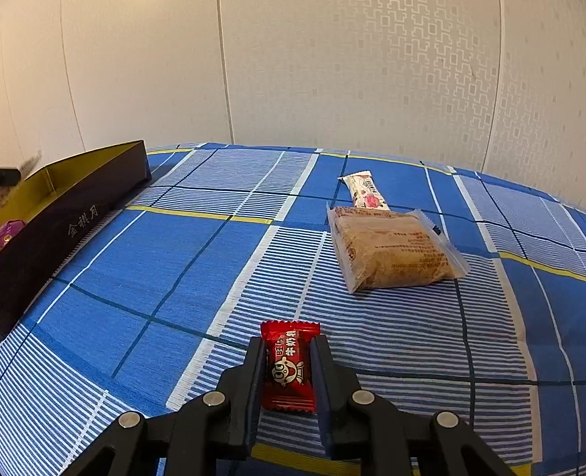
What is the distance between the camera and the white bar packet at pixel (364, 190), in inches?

Along the camera's viewing axis, the white bar packet at pixel (364, 190) is 8.8 in out.

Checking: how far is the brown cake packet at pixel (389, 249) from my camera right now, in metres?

Relative to the camera, the brown cake packet at pixel (389, 249) sits at a depth of 0.146 m.

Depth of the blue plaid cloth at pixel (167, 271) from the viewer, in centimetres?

Looking through the camera, the blue plaid cloth at pixel (167, 271) is about 17.2 cm away.

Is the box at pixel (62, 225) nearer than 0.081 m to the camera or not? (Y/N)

N

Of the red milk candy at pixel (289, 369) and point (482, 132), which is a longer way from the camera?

Comparing how far the red milk candy at pixel (289, 369) and point (482, 132) are from the camera, the farther is point (482, 132).

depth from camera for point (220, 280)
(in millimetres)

Point (220, 280) sits 163 mm from the camera.

